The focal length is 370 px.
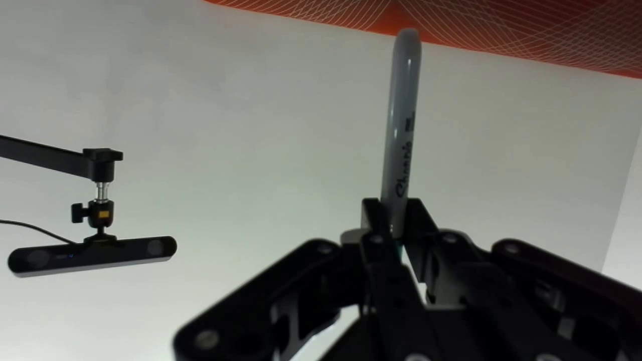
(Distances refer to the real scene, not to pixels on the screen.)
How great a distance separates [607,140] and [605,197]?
19.0 cm

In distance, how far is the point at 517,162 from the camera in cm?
113.3

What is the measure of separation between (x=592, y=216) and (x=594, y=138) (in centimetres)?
26.3

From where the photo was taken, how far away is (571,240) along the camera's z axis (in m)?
1.224

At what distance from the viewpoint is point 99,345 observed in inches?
43.01

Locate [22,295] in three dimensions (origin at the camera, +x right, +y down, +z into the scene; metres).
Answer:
(-0.835, 0.315, 1.024)

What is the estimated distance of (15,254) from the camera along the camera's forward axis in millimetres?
410

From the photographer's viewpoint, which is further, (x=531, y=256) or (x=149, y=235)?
(x=149, y=235)

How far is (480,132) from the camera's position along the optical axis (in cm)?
109.6

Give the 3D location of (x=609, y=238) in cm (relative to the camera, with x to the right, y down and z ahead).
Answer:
(96.0, 19.1, 124.1)

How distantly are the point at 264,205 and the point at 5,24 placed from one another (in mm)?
761

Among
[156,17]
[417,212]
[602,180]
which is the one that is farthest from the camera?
[602,180]

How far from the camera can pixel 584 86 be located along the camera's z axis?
43.53 inches

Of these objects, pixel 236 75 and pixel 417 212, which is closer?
pixel 417 212

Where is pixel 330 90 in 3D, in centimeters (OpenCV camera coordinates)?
(1.9, -25.1, 101.1)

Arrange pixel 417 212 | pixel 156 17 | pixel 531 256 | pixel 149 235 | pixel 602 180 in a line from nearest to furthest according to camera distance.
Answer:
pixel 531 256 < pixel 417 212 < pixel 156 17 < pixel 149 235 < pixel 602 180

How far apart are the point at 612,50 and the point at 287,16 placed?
31.38 inches

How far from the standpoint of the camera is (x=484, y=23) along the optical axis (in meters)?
0.863

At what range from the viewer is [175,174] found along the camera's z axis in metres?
1.006

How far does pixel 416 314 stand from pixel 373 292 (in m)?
0.013

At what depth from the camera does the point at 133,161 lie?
984mm

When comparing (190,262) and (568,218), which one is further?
(568,218)

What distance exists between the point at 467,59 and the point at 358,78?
0.318 metres
